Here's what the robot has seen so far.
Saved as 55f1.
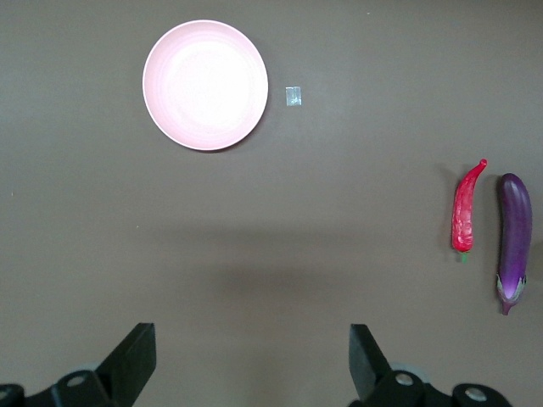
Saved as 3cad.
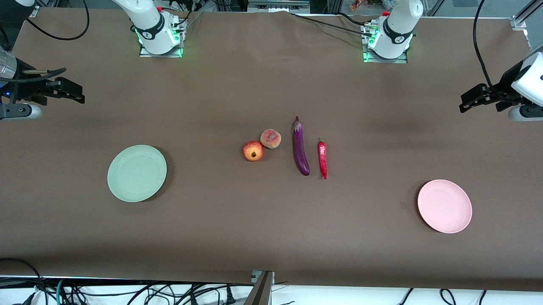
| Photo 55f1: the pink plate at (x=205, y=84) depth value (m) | 0.529 |
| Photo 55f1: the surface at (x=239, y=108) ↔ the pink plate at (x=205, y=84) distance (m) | 0.067 |
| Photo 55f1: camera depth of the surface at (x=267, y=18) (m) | 0.518 |
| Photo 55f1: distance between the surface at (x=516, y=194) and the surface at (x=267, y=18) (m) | 0.490 |
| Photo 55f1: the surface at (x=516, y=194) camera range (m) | 0.528 |
